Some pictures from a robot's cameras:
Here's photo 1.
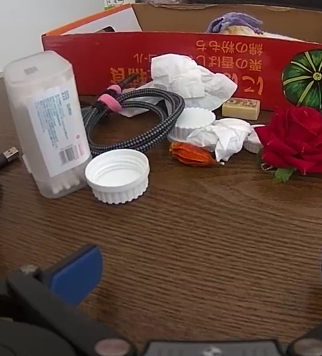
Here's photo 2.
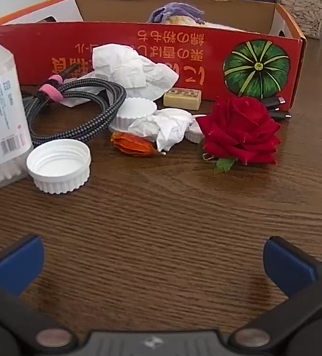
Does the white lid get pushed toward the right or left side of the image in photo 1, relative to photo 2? Right.
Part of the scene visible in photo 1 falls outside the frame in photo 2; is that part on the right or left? Left.
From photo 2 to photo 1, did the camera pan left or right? Left.
